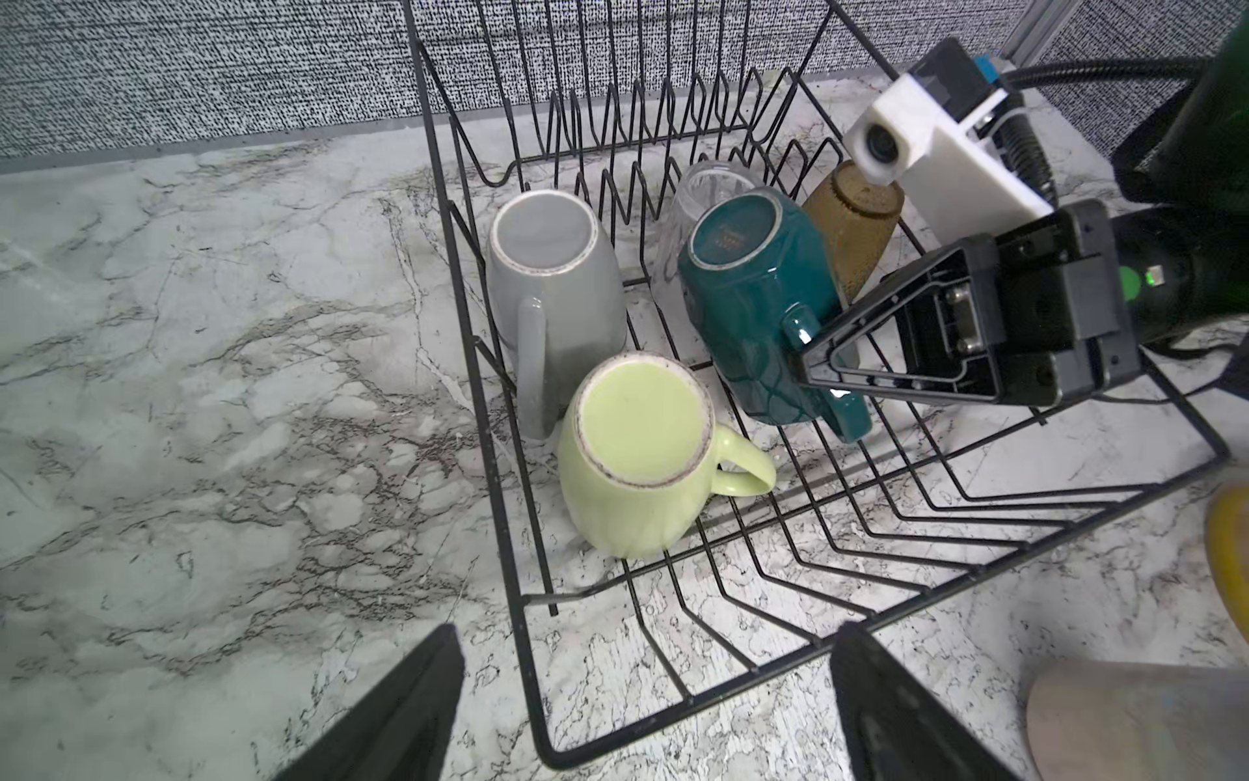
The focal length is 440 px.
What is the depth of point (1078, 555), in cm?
30.2
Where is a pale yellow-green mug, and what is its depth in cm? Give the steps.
Pixel: (644, 440)
Edges: (601, 364), (690, 524)
Span in pixels = √((690 - 601)² + (524 - 364)²) = 183 px
Real span ≈ 7.4 cm
Depth = focal length × real span / span in pixels = 440 × 7.4 / 183 = 17.8 cm
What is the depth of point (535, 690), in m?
0.15
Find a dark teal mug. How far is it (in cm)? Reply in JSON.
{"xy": [761, 294], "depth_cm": 19.3}
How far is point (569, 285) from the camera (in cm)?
21.1
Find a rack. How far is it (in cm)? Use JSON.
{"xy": [873, 532], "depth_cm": 29.4}
